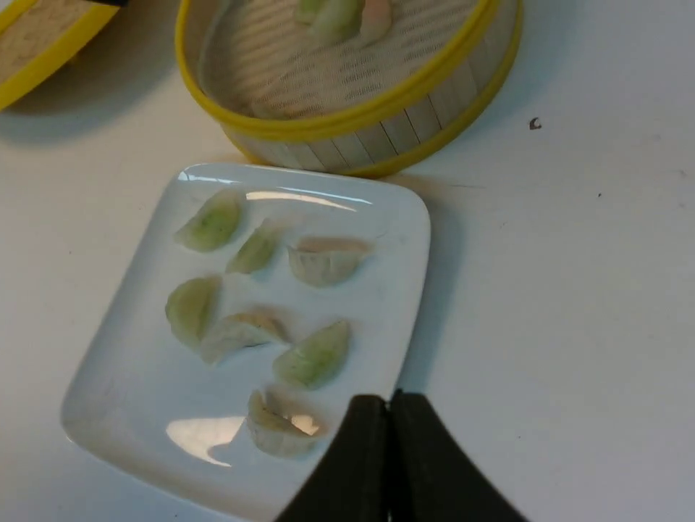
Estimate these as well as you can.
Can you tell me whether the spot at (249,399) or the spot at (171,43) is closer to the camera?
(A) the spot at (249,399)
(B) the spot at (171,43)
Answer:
(A)
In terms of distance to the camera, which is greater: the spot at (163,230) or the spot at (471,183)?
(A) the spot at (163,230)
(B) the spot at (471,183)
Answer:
(A)
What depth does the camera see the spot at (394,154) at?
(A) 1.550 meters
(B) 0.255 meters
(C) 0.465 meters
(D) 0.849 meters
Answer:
(C)
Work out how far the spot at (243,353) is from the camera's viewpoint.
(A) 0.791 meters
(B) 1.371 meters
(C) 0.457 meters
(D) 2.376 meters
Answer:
(C)
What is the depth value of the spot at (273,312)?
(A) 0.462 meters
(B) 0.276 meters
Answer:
(A)
